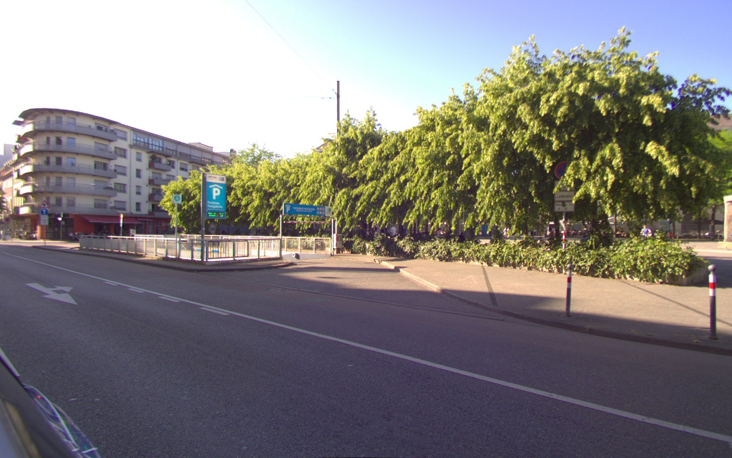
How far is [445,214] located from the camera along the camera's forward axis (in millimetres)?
16692

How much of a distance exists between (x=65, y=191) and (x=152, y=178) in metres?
16.0

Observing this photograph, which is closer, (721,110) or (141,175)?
(721,110)

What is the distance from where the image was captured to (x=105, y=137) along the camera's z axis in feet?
189

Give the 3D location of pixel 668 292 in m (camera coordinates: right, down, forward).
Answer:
(7.49, 1.52, 9.24)

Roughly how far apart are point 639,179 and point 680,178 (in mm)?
1194

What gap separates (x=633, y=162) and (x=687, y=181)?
139cm

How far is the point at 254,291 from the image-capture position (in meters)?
10.6

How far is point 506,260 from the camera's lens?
14478mm

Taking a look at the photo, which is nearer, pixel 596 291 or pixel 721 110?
pixel 596 291

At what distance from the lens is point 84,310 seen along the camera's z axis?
23.1 feet

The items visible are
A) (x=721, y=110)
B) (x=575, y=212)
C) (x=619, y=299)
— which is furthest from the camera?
(x=575, y=212)

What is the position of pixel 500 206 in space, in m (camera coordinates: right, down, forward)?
(5.40, -0.79, 14.63)

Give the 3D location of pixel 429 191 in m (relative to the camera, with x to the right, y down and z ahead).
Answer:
(3.22, -1.67, 17.71)

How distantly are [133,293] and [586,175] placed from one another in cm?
1271

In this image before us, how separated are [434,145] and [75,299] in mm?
13167

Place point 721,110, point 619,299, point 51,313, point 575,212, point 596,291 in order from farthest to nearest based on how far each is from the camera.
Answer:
point 575,212
point 721,110
point 596,291
point 619,299
point 51,313

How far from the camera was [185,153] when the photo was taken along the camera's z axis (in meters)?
76.0

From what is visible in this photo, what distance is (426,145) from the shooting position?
1768cm

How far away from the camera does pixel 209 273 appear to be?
574 inches

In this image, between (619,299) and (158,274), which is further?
(158,274)

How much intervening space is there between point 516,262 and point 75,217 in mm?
62908

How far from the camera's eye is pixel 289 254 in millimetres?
24755
